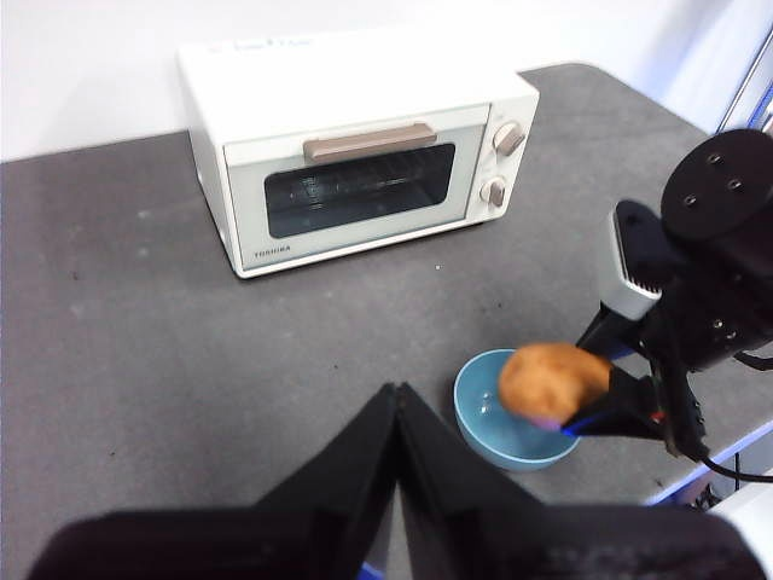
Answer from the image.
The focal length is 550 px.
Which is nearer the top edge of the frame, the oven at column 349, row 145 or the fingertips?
The oven at column 349, row 145 is closer to the top edge than the fingertips.
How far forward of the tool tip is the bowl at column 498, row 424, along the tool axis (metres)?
Estimated 0.348 metres.
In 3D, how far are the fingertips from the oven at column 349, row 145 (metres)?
Roughly 0.439 metres.
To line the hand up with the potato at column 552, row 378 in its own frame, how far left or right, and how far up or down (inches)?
Aligning the claw with the potato at column 552, row 378 in the end effector's frame takes 4.7 inches to the right and 5.5 inches down.
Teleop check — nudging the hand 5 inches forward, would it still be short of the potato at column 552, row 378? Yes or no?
yes
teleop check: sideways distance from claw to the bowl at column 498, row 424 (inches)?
For the bowl at column 498, row 424: 3.9 inches to the right.
